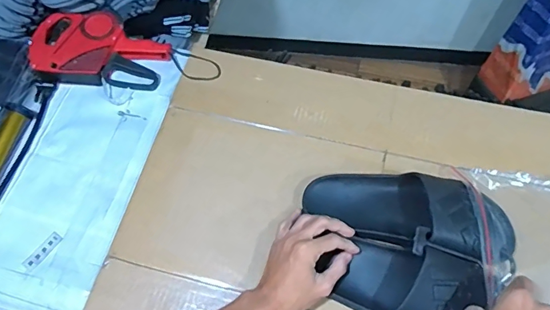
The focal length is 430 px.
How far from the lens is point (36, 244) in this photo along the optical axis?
62.8 centimetres

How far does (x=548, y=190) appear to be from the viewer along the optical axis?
628mm

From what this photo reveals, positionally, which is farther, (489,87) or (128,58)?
(489,87)

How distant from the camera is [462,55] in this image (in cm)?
186.5

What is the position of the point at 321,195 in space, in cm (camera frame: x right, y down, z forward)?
(6.6, 5.7, 61.4)

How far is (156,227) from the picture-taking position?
641 mm

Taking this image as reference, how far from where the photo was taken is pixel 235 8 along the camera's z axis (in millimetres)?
1802

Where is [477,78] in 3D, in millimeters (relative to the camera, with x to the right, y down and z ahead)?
(804, -305, 1718)

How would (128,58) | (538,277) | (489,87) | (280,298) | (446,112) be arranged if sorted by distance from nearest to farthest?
(280,298) < (538,277) < (446,112) < (128,58) < (489,87)

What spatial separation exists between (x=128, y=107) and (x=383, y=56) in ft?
4.76

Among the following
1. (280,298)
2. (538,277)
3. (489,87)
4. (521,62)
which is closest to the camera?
(280,298)

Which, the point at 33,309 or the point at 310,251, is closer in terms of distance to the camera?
the point at 310,251

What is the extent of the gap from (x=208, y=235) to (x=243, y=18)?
139.3 centimetres

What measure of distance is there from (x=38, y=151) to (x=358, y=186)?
1.661 feet

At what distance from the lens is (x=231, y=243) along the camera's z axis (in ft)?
2.06

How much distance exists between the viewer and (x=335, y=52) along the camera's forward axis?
1.96 m

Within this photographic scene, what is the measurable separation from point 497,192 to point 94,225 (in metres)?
0.59

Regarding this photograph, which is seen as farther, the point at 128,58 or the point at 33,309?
the point at 128,58

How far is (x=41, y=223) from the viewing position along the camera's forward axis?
0.64 meters

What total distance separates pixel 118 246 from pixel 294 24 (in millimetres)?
1479

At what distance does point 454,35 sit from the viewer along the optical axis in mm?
1779

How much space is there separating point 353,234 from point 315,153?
0.478 feet

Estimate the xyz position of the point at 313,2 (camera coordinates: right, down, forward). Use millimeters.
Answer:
(163, -646, 1829)
